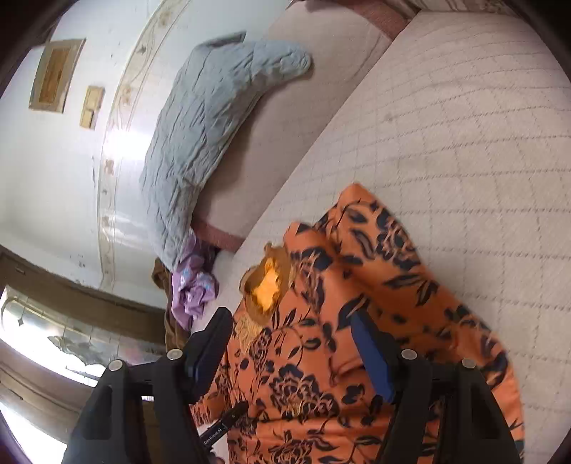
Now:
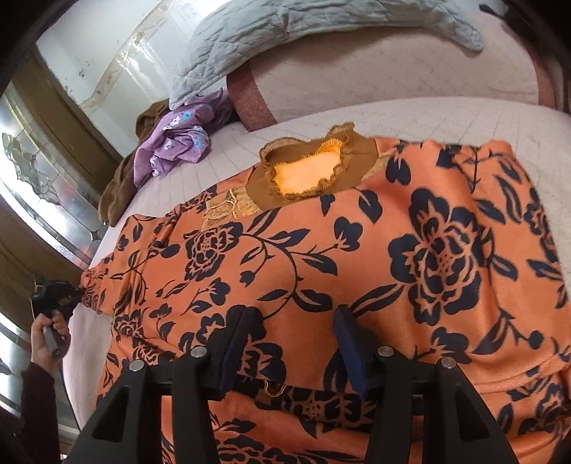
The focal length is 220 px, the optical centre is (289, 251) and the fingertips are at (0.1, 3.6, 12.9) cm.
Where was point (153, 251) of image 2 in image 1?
[235, 370]
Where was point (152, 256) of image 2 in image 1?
[237, 374]
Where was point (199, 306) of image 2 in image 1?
[263, 380]
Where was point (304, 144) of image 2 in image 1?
[258, 268]
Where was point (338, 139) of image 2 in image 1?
[270, 258]
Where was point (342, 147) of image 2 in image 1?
[273, 264]
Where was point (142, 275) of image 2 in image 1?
[239, 387]
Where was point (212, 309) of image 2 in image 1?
[270, 377]
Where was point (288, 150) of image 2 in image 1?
[252, 278]
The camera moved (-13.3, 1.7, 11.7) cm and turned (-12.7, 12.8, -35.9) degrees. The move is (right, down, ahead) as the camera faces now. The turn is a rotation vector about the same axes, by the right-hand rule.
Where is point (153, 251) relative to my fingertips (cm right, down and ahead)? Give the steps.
Match in image 1: (235, 370)
Lens distortion: too large to triangulate
Depth by eye ≈ 24.1 cm
Right of the camera ≈ -17.3 cm
Down from the camera ≈ 0.0 cm
Offset = (right, down, depth) - fingertips = (-17.3, 0.0, 24.1) - (0.1, 3.6, 12.9) = (-17.4, -3.6, 11.2) cm
Between the fingers? no
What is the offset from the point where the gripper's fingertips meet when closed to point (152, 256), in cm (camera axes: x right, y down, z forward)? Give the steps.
Match in image 1: (237, 374)
Lens distortion: too large to triangulate
Depth by eye ≈ 23.4 cm
Right of the camera ≈ -16.9 cm
Down from the camera ≈ 0.7 cm
Offset = (right, down, depth) - fingertips = (-16.9, 0.7, 23.4) - (0.1, 3.6, 12.9) = (-17.0, -2.9, 10.5) cm
Between the fingers? no
